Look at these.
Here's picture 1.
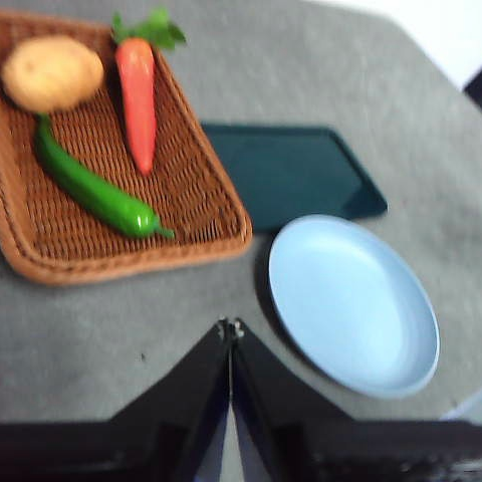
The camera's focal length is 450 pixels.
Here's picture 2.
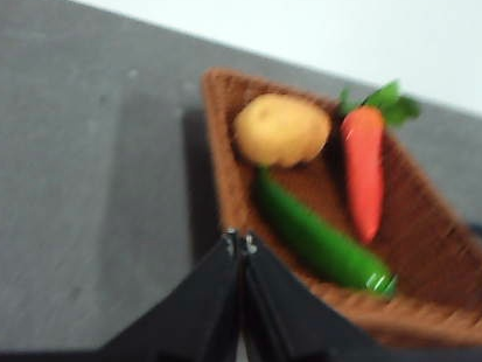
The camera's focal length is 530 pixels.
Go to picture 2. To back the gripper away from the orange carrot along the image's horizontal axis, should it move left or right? Left.
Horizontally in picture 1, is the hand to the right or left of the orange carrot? Right.
